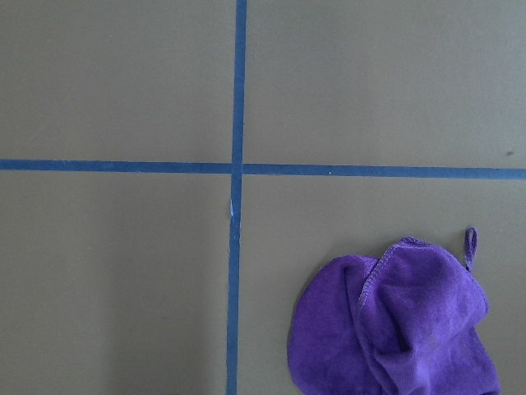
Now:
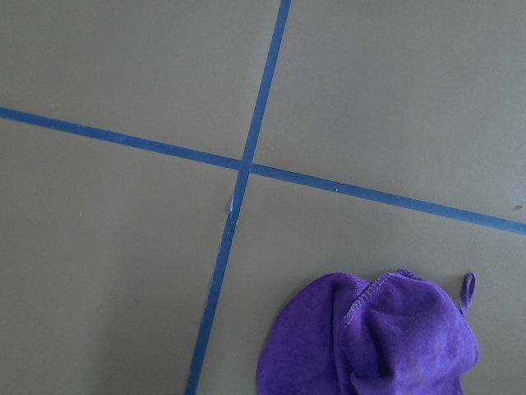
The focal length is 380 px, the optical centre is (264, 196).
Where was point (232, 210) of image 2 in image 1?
[233, 214]
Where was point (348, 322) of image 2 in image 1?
[363, 303]
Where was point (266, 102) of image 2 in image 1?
[244, 98]
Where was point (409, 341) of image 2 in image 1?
[422, 313]
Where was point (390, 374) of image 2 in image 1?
[409, 349]
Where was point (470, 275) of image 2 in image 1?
[471, 229]
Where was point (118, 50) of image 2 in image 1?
[83, 74]
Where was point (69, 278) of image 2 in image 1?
[95, 310]
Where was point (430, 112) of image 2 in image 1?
[410, 73]
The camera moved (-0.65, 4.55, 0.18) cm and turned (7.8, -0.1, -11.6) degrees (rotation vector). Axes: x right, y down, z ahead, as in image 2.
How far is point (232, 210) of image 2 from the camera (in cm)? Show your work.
Same point in image 1: (233, 214)
Lens distortion: small
With the camera's turn undone = (233, 214) rotated by (-7.8, 0.1, 11.6) degrees = (225, 259)
Disparity in y = 259 - 210 = 49 px
Pixels from centre = 259 - 196 = 63 px
Depth = (focal length × move down - pixels from centre × move ahead) / disparity = (380 × 4.55 - 63 × 0.18) / 49 = (1729 - 11.34) / 49 = 1717.66 / 49 = 35.1 cm
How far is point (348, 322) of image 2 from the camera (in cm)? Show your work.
Same point in image 1: (363, 303)
Lens distortion: small
With the camera's turn undone = (363, 303) rotated by (-7.8, 0.1, 11.6) degrees = (339, 380)
Disparity in y = 380 - 322 = 58 px
Pixels from centre = 380 - 196 = 184 px
Depth = (focal length × move down - pixels from centre × move ahead) / disparity = (380 × 4.55 - 184 × 0.18) / 58 = (1729 - 33.12) / 58 = 1695.88 / 58 = 29.2 cm
